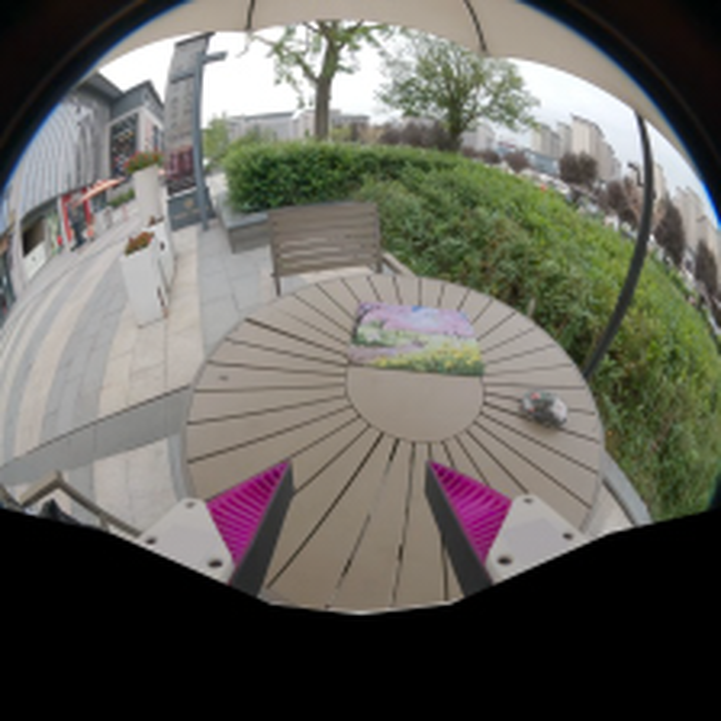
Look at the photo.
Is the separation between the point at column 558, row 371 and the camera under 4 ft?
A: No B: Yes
B
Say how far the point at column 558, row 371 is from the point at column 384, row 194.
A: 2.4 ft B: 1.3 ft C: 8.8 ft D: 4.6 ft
C
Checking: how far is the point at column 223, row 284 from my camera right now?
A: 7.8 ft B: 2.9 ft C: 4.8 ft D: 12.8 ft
A
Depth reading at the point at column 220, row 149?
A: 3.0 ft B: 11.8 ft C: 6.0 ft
B
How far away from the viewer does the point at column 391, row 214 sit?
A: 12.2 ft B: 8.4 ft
B
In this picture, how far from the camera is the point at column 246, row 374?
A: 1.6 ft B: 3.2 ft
A
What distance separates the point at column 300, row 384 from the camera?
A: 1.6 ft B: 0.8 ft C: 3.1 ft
A
